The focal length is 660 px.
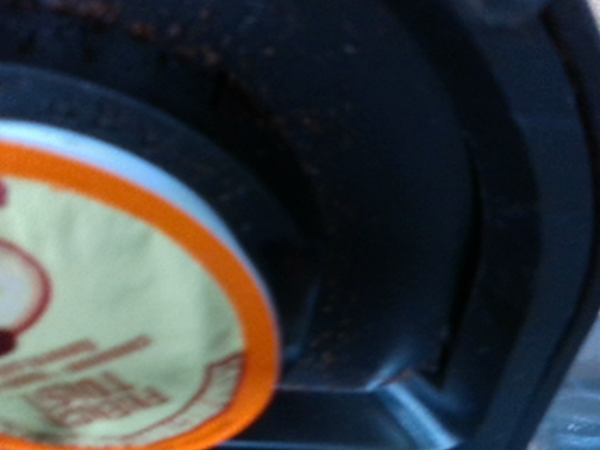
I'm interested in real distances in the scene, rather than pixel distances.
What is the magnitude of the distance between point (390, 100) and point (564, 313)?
3.1cm

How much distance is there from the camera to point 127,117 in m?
0.057

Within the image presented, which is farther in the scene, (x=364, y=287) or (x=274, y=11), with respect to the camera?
(x=364, y=287)

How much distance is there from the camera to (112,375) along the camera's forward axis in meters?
0.069

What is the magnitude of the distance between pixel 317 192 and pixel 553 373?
1.44 inches

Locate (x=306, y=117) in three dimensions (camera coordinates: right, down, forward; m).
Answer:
(0.001, -0.011, 0.066)

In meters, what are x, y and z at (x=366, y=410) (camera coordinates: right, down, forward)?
(0.010, 0.028, 0.100)

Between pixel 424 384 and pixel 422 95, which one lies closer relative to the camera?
pixel 422 95

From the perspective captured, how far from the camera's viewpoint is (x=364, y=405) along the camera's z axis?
10.0 cm

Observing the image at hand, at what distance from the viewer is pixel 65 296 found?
61 millimetres

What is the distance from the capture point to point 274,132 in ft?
0.219

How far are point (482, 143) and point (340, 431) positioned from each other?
0.055m

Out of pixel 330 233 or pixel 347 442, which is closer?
pixel 330 233

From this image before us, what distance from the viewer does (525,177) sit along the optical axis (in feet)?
0.198

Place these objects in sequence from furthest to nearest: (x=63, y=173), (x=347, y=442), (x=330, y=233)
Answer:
(x=347, y=442)
(x=330, y=233)
(x=63, y=173)

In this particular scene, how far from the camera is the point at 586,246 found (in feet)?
0.212

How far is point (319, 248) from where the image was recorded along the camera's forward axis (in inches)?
2.97

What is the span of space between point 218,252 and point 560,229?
3.3cm

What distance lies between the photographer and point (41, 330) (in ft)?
0.210

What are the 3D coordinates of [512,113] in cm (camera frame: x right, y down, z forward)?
(1.8, -0.9, 5.5)

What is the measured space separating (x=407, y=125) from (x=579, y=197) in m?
0.017

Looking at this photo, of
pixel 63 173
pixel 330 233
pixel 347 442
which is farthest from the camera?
pixel 347 442
